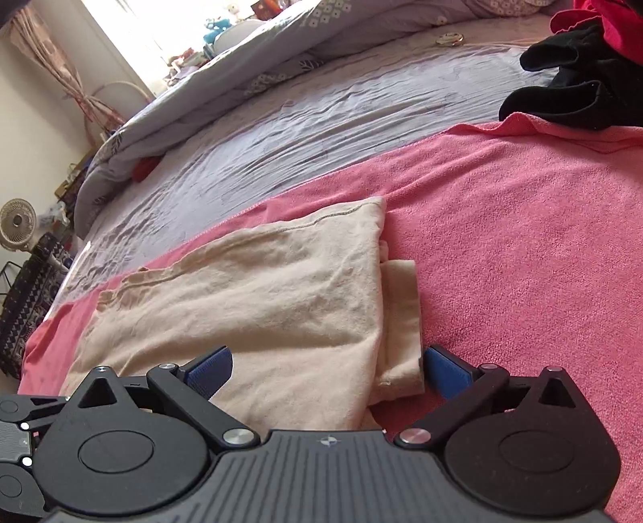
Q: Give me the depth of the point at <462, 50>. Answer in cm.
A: 38.3
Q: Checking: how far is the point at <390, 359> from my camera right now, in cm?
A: 13.6
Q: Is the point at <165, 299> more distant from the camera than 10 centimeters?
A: Yes
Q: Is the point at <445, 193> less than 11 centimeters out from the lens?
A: No
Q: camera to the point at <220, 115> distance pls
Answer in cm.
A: 72.8
